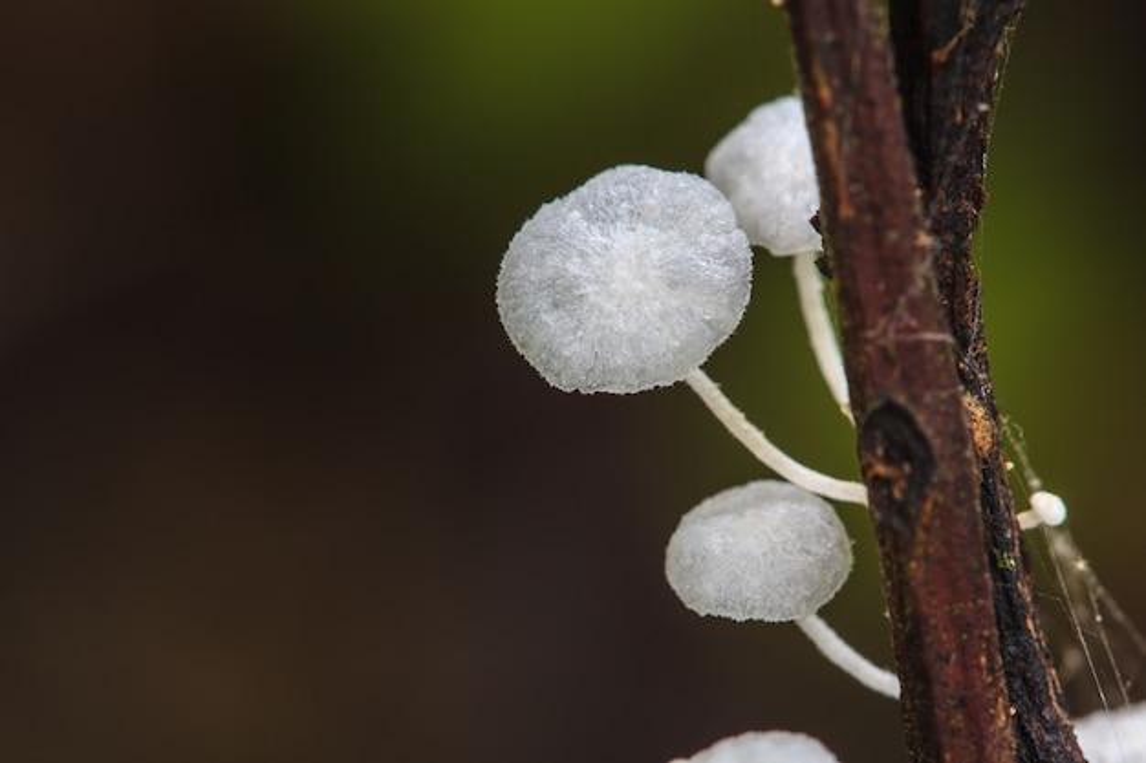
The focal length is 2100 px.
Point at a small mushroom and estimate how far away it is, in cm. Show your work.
Position in the image: (782, 213)
Endpoints: (753, 110), (844, 414)
Size in pixels = √((844 − 753)² + (414 − 110)²) = 317 px
Physical size ≈ 1.1 cm
Depth = focal length × physical size ÷ size in pixels = 2100 × 1.1 ÷ 317 = 7.3 cm
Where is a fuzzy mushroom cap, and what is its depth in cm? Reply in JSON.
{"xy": [625, 280], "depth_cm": 6.0}
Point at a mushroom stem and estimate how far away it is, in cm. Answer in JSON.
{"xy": [769, 449], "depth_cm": 6.6}
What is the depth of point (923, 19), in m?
0.053
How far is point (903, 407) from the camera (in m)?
0.051
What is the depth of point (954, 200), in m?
0.055
